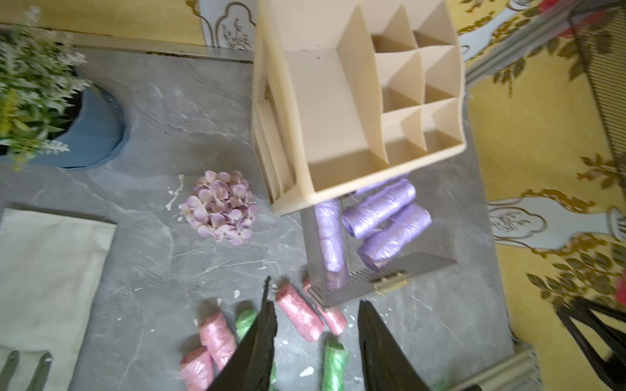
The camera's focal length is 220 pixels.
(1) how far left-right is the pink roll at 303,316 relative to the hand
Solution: Something like 2.0 centimetres to the left.
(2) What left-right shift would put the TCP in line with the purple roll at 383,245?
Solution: From here, 8.5 centimetres to the right.
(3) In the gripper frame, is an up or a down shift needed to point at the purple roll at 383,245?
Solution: To aim directly at the purple roll at 383,245, the end effector must shift, in its own frame, down.
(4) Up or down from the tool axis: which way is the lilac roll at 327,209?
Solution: In the tool frame, the vertical direction toward the lilac roll at 327,209 is down.
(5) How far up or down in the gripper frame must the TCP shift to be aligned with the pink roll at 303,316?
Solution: Offset is 26.9 centimetres down.
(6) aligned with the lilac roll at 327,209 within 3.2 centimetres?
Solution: no
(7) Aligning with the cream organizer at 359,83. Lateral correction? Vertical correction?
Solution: The move is 4.5 centimetres to the right and 7.8 centimetres up.
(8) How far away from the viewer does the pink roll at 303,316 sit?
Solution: Roughly 38.2 centimetres from the viewpoint.
